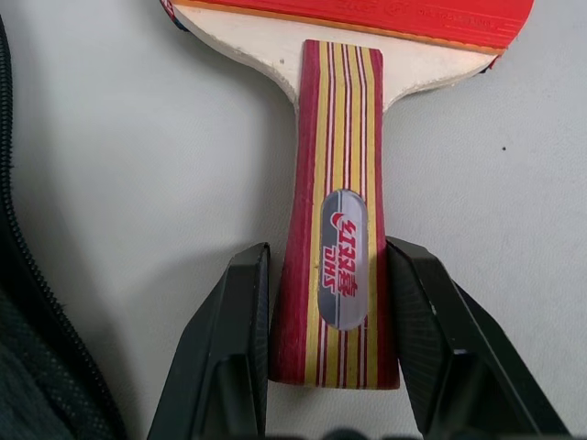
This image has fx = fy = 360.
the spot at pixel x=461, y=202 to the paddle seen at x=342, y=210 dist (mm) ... 51
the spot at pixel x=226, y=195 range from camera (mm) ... 109
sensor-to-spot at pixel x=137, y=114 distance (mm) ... 115
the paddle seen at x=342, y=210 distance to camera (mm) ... 90
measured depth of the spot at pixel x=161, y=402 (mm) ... 56
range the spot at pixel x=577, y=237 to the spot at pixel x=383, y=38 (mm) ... 91
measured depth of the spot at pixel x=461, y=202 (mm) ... 117
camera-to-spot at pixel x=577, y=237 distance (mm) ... 117
